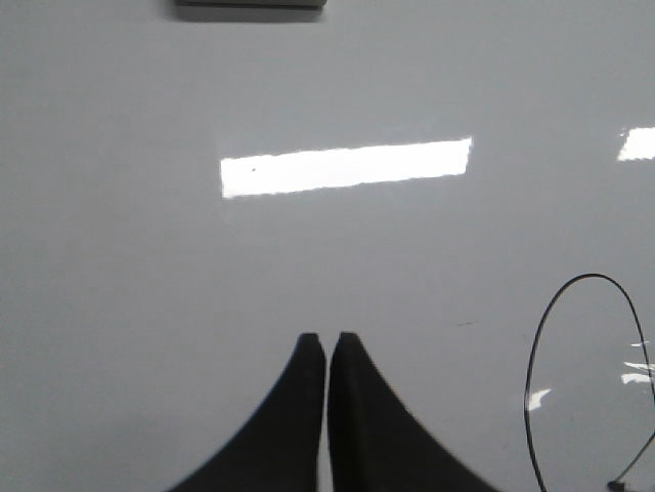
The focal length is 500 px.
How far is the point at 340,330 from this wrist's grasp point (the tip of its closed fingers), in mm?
179

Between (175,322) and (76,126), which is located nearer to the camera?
(175,322)

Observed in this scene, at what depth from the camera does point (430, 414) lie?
28.7cm

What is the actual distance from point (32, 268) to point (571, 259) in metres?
0.33

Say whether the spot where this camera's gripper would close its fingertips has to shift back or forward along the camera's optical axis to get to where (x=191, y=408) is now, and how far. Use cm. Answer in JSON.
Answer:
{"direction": "forward", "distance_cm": 14.6}

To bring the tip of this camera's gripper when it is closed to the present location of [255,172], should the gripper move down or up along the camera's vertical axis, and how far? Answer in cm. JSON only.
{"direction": "up", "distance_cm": 6.6}

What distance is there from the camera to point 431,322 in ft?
1.01

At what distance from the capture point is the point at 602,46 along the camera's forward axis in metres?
0.42

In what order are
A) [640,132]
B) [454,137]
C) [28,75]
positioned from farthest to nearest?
1. [640,132]
2. [454,137]
3. [28,75]

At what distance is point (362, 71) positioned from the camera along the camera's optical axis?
364 millimetres

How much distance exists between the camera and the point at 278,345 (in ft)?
0.93

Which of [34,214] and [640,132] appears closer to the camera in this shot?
[34,214]

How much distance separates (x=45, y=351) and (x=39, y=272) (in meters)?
0.04

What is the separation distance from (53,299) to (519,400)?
267mm

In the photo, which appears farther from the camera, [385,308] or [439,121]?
[439,121]

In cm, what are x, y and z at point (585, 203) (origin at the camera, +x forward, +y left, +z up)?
(36.2, -18.4, 1.6)

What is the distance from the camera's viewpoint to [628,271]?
349 millimetres

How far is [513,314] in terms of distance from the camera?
1.049 ft

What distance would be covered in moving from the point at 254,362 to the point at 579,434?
19.6 cm

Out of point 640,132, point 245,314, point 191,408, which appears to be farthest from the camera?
point 640,132

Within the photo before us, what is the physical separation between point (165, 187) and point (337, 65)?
5.91 inches

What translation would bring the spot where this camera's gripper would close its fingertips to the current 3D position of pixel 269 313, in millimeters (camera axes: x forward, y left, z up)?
(172, 33, -17)

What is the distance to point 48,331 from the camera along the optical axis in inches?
10.31

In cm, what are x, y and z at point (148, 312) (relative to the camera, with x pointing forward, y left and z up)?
(27.5, 9.7, -4.7)

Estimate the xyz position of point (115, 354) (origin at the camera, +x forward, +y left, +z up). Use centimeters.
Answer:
(26.4, 11.1, -6.7)

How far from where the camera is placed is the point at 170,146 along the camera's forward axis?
0.31m

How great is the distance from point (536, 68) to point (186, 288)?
313mm
